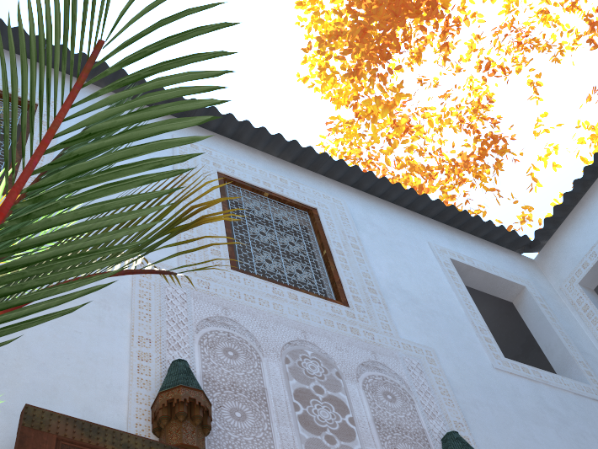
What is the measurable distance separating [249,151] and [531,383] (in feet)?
7.17

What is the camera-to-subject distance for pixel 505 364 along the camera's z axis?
12.8 feet

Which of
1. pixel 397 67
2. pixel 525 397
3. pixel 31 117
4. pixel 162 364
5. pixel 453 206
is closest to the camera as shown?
pixel 31 117

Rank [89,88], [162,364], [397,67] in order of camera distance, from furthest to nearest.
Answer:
[397,67]
[89,88]
[162,364]

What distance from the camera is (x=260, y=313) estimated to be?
320 centimetres

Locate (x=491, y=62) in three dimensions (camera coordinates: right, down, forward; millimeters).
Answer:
(3095, -2574, 12287)

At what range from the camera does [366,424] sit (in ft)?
9.47

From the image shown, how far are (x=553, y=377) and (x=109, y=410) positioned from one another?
2.68 meters

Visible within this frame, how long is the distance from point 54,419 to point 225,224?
1825 millimetres

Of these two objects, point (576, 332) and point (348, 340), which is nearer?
point (348, 340)

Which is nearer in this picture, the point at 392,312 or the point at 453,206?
the point at 392,312

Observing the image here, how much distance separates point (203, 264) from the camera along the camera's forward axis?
3315mm

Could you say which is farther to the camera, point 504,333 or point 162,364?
point 504,333

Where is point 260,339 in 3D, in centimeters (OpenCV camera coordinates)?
(-16, 48, 304)

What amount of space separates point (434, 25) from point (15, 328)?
936 centimetres

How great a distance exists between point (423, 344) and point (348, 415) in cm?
92

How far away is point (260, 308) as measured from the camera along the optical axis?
3.23 metres

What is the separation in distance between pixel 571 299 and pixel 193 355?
3272 millimetres

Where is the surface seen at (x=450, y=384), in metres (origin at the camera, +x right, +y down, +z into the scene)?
(0.72, 0.76, 3.47)

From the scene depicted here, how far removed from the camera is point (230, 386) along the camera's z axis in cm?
270

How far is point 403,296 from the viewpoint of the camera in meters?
4.02

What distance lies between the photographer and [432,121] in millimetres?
9259

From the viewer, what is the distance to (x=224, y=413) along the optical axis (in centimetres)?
256
